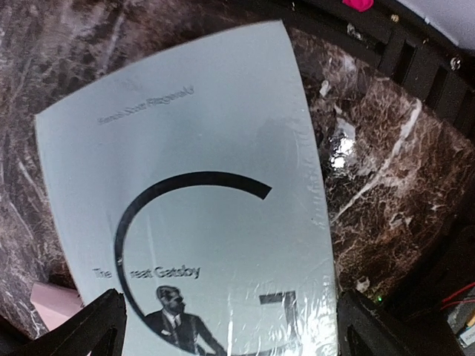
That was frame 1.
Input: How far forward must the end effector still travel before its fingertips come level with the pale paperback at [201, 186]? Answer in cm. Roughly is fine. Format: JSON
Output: {"result_cm": 3}
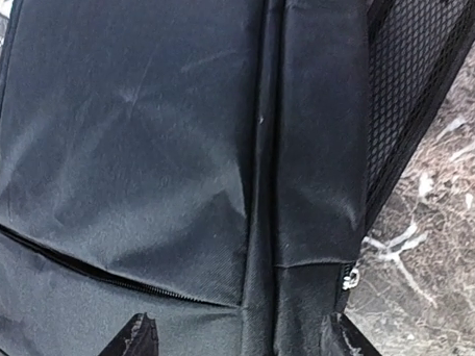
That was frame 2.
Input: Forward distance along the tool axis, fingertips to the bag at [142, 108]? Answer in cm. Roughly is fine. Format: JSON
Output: {"result_cm": 10}
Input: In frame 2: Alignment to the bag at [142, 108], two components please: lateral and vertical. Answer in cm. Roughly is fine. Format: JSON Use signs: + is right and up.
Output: {"right_cm": -5, "up_cm": 3}
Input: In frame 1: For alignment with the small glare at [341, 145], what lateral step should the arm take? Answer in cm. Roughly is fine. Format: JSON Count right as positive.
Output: {"right_cm": 6}
